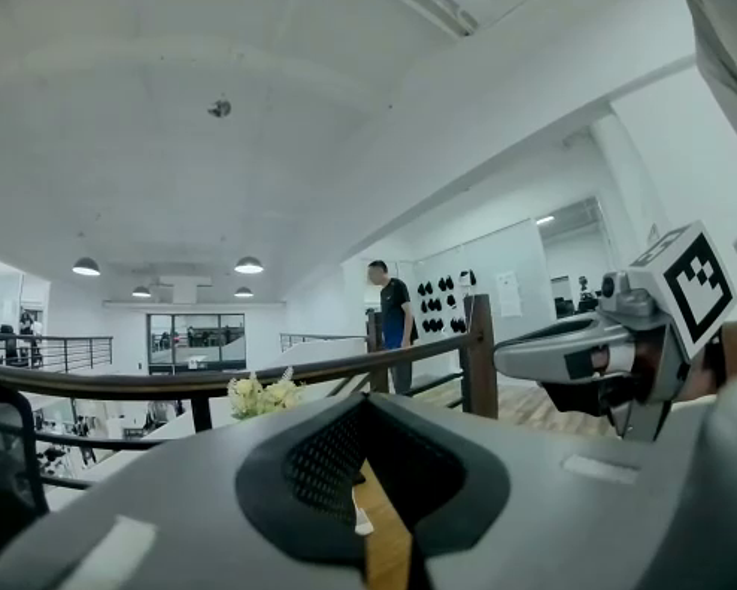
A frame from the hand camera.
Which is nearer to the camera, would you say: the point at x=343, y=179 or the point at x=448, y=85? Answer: point at x=448, y=85
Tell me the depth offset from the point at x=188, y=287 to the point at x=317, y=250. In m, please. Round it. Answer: -1.0
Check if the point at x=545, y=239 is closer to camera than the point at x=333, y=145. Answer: No
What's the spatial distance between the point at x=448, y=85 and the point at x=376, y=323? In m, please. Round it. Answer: 2.5
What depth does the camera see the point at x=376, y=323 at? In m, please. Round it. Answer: 2.7
